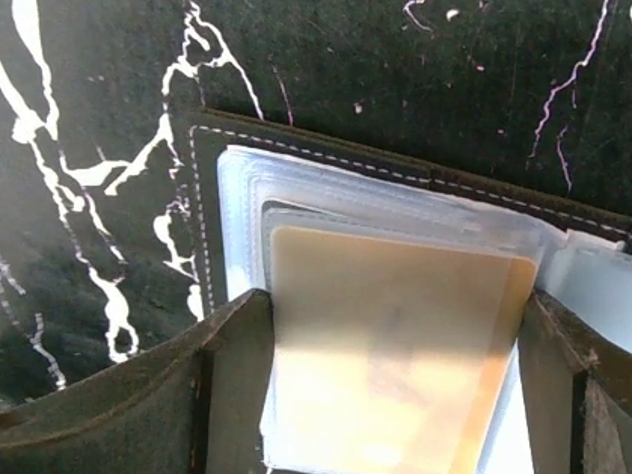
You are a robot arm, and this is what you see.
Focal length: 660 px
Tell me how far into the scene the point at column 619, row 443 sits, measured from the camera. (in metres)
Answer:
0.067 metres.
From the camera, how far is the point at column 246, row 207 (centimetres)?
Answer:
16.1 centimetres.
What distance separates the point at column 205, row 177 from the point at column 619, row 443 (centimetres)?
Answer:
12.3 centimetres.
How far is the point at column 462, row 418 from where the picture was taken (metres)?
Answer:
0.160 metres.
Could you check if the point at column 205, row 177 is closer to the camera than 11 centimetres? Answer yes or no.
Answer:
No.
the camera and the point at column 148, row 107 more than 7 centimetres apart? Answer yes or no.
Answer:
Yes.
